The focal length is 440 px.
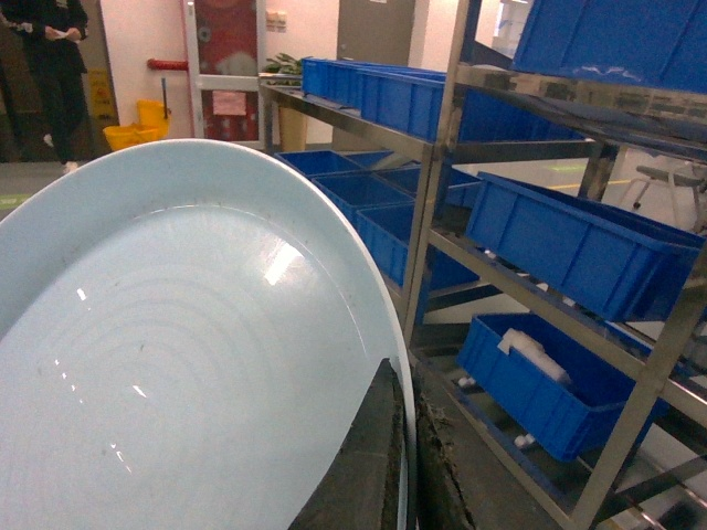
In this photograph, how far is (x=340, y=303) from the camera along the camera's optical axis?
0.11m

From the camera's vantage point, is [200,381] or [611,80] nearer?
[200,381]

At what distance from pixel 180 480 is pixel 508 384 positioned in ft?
3.93

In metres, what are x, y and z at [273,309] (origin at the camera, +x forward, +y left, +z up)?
(0.125, 0.024, -0.010)

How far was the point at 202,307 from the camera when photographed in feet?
0.44

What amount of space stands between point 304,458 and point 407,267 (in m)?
1.29

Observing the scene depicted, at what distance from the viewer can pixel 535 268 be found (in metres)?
0.99

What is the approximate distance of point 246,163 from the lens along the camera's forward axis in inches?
4.98

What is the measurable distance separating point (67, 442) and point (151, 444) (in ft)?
0.10

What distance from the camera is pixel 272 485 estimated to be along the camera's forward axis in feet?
0.36

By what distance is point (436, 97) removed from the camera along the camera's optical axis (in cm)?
120.1

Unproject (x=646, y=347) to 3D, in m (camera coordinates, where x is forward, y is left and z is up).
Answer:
(0.857, -0.561, -0.142)

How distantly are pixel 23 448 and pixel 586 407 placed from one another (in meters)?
1.10

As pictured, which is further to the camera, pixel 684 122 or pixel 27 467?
pixel 684 122

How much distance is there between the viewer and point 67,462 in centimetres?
12.6

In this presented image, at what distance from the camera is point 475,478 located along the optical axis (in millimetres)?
66

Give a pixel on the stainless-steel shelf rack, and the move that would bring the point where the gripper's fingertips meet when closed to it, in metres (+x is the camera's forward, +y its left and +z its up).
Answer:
(425, 198), offset (1.154, -0.180, 0.239)

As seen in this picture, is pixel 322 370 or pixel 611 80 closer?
pixel 322 370

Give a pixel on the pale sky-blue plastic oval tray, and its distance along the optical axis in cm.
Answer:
[177, 363], 12.9 cm
